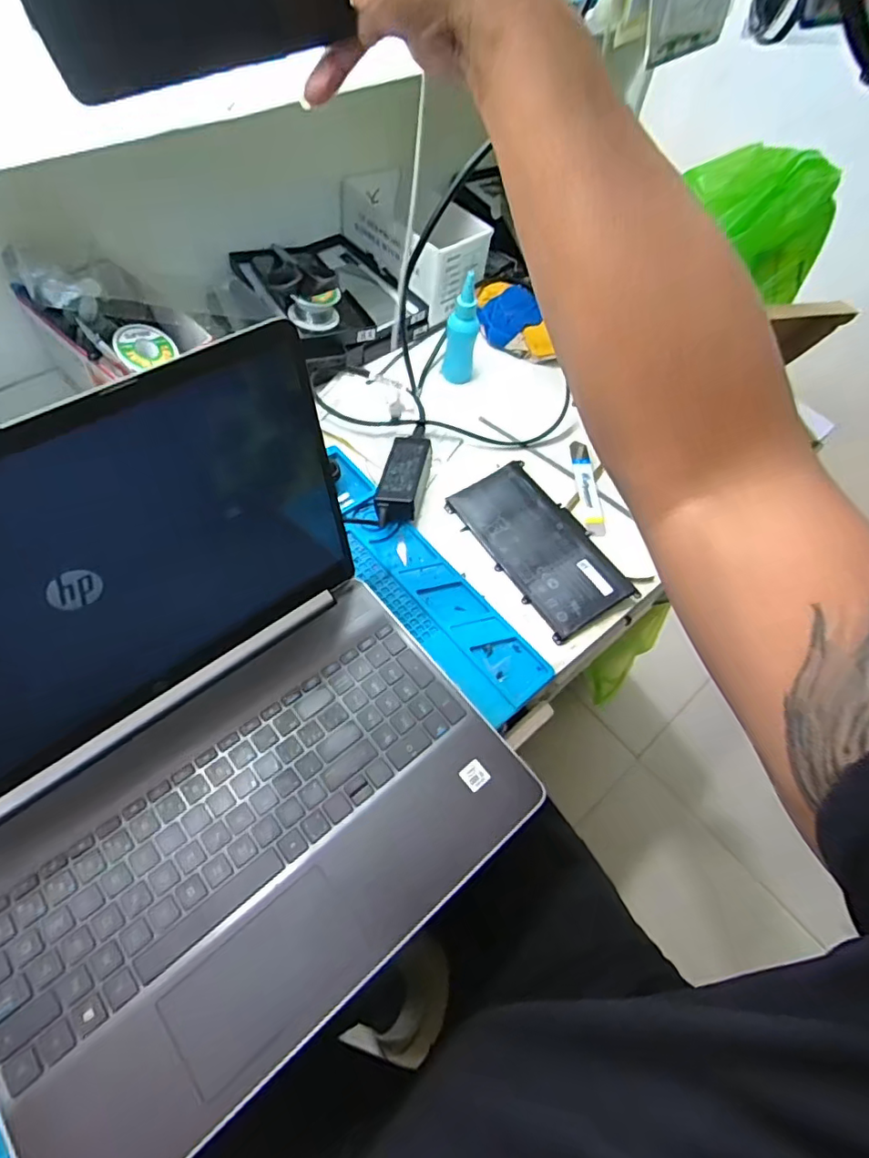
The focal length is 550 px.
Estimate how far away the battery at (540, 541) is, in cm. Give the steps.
Opposite edges: (484, 477), (598, 620)
Physical size ≈ 17.6 cm
Size in pixels = √((598 - 484)² + (620 - 477)²) = 183 px
Distance from the camera = focal length · physical size / size in pixels = 550 · 17.6 / 183 = 52.9 cm
